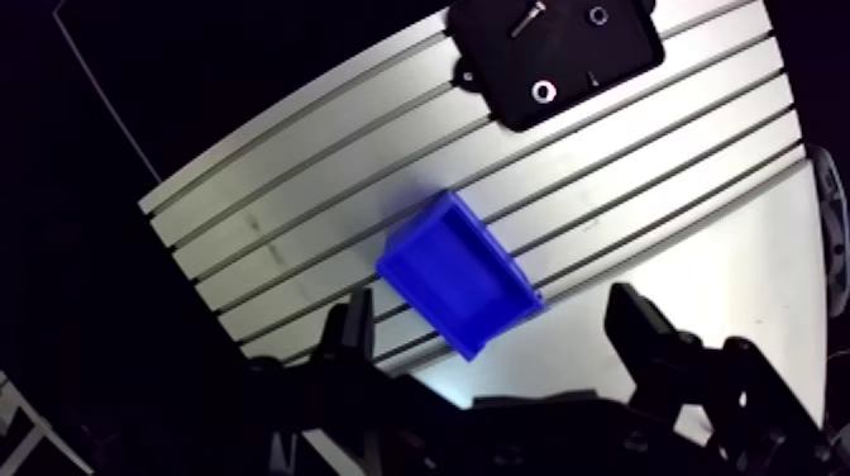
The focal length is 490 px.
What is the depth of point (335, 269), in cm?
55.8
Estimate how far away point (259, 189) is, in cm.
53.3
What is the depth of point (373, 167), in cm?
51.5
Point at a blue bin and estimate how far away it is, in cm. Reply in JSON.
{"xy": [458, 290], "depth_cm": 56.1}
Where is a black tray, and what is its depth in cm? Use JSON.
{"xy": [605, 60], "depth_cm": 45.9}
